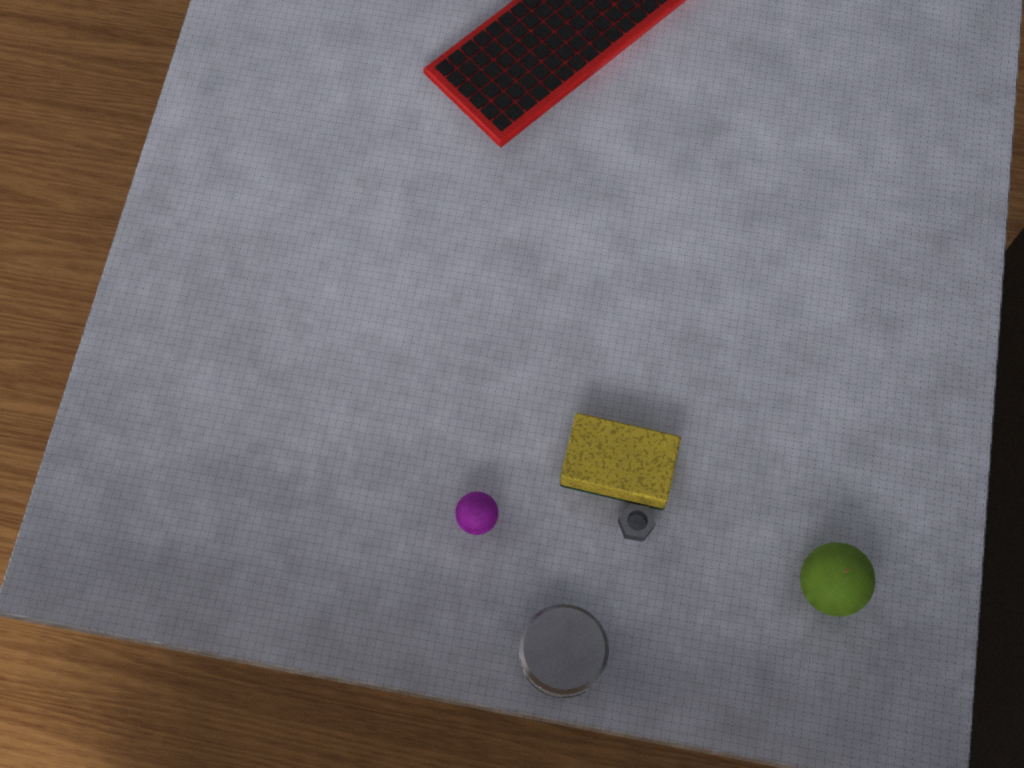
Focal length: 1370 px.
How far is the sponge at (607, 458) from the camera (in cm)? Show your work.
Real size ≈ 10.7 cm
Opposite edges: (567, 449), (673, 473)
Size in pixels = √((673 − 567)² + (473 − 449)²) = 109 px
Distance = focal length × real size ÷ size in pixels = 1370 × 10.7 ÷ 109 = 134.5 cm
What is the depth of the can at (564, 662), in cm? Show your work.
Real size ≈ 8.6 cm
Opposite edges: (564, 604), (564, 697)
Size in pixels = 697 − 604 = 93 px
Distance = focal length × real size ÷ size in pixels = 1370 × 8.6 ÷ 93 = 126.7 cm
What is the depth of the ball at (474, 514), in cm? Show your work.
Real size ≈ 4.2 cm
Opposite edges: (461, 528), (491, 498)
Size in pixels = √((491 − 461)² + (528 − 498)²) = 42 px
Distance = focal length × real size ÷ size in pixels = 1370 × 4.2 ÷ 42 = 137.0 cm
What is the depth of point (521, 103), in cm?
152.0
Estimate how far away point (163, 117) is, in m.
1.533
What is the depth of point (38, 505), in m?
1.376
